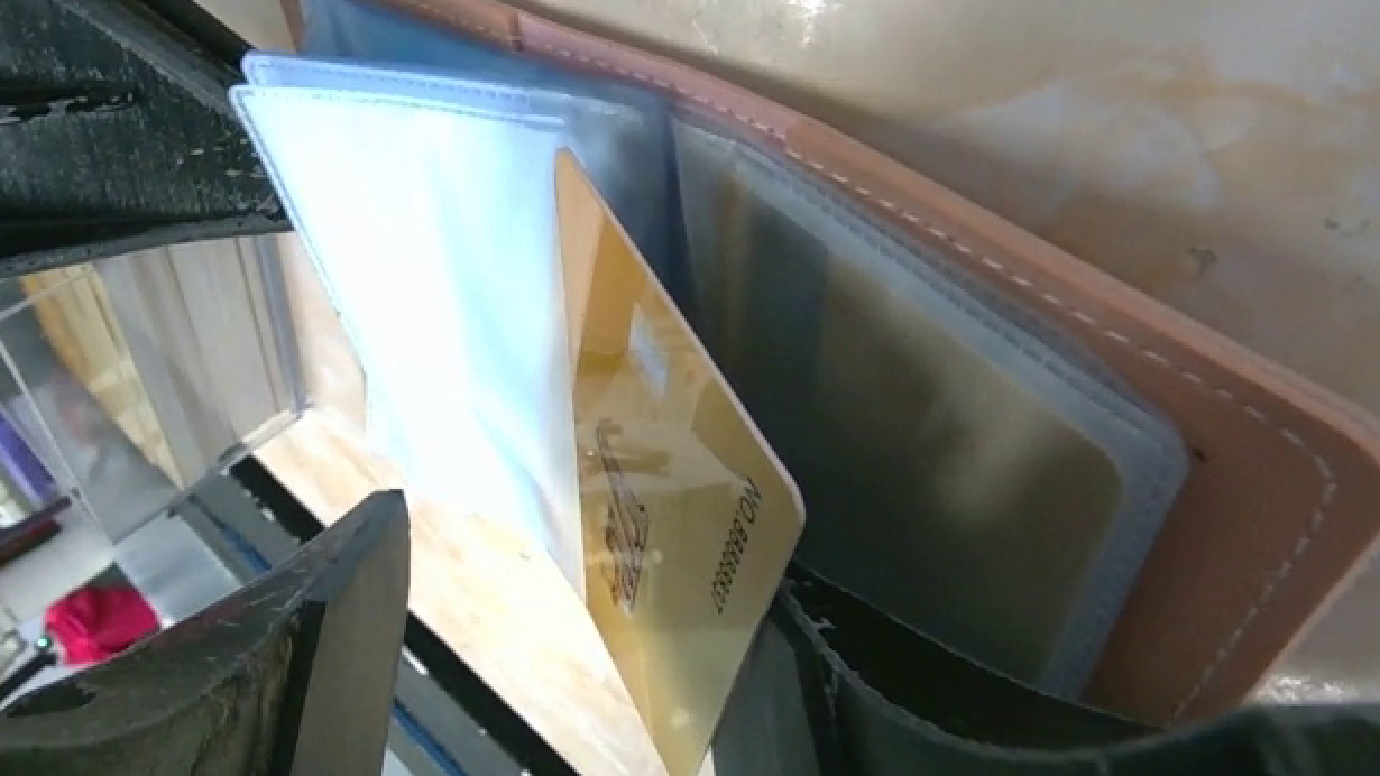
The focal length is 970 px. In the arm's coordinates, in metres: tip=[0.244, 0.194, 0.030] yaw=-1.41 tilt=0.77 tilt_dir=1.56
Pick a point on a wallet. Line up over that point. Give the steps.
Wallet: pixel (1107, 501)
Where the gripper would land: (565, 495)
Error right in the image: about 0.065 m
Error up in the image: about 0.048 m
Image right, in the arm's axes = (cos(yaw), sin(yaw)) = (cos(-1.41), sin(-1.41)) = (0.160, -0.987)
Image up, in the arm's axes = (-sin(yaw), cos(yaw)) = (0.987, 0.160)
Move = error right * image right + error up * image up = 0.065 * (0.160, -0.987) + 0.048 * (0.987, 0.160) = (0.058, -0.056) m
New position = tip + move = (0.244, 0.194) + (0.058, -0.056) = (0.302, 0.138) m
Distance to move = sqrt(0.058^2 + (-0.056)^2) = 0.081 m
Lined up to begin with (within 0.02 m)? 0.081 >= 0.02, so no
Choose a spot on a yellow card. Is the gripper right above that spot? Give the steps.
Yellow card: pixel (690, 496)
Where the gripper would land: (565, 495)
Error right in the image: about 0.029 m
Error up in the image: about 0.033 m
Image right, in the arm's axes = (cos(yaw), sin(yaw)) = (cos(-1.41), sin(-1.41)) = (0.160, -0.987)
Image up, in the arm's axes = (-sin(yaw), cos(yaw)) = (0.987, 0.160)
Move = error right * image right + error up * image up = 0.029 * (0.160, -0.987) + 0.033 * (0.987, 0.160) = (0.037, -0.023) m
New position = tip + move = (0.244, 0.194) + (0.037, -0.023) = (0.281, 0.171) m
Distance to move = sqrt(0.037^2 + (-0.023)^2) = 0.044 m
Lined up (within 0.02 m)? 0.044 >= 0.02, so no
